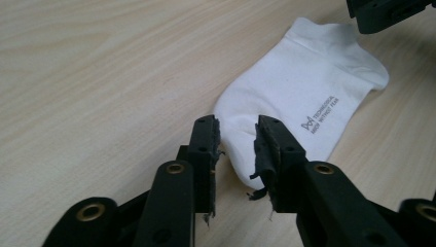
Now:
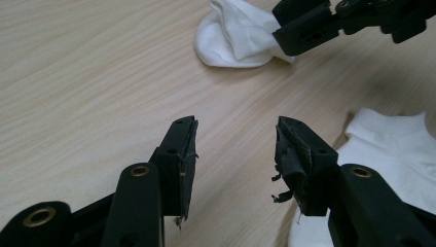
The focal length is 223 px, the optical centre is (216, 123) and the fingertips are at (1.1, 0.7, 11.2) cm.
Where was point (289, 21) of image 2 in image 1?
out of view
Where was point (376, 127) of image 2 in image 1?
[310, 34]
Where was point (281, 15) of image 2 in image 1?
out of view
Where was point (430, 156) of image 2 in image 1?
[357, 62]
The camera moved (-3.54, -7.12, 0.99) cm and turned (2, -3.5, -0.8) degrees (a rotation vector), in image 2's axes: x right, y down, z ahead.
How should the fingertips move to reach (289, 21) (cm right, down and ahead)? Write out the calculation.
Match in image 1: out of view, so can't triangulate
Depth ~ 17.8 cm
Right of the camera = (x - centre x) * depth / focal length = (289 - 216) * 17.8 / 223 = 5.8 cm
Down from the camera = (y - centre y) * depth / focal length = (21 - 123) * 17.8 / 223 = -8.1 cm
Offset = (right, down, depth) - fingertips = (5.8, -8.1, 17.8) - (1.1, 0.7, 11.2) = (4.7, -8.8, 6.6) cm
Between the fingers? no
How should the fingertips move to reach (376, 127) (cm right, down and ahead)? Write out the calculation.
Match in image 1: (310, 34)
Lens distortion: small
With the camera's turn undone = (310, 34) rotated by (-2, 3.5, 0.8) degrees = (326, 42)
Disparity in y = 42 - 127 = -85 px
Pixels from centre = 42 - 123 = -81 px
Depth = (focal length * move down - pixels from centre * move ahead) / disparity = (223 * (-7.12) - (-81) * 0.99) / (-85) = (-1587.76 - (-80.19)) / (-85) = -1507.57 / (-85) = 17.7 cm
Right of the camera = (x - centre x) * depth / focal length = (376 - 216) * 17.7 / 223 = 12.7 cm
Down from the camera = (y - centre y) * depth / focal length = (127 - 123) * 17.7 / 223 = 0.3 cm
Offset = (right, down, depth) - fingertips = (12.7, 0.3, 17.7) - (1.1, 0.7, 11.2) = (11.6, -0.4, 6.5) cm
Between the fingers? no
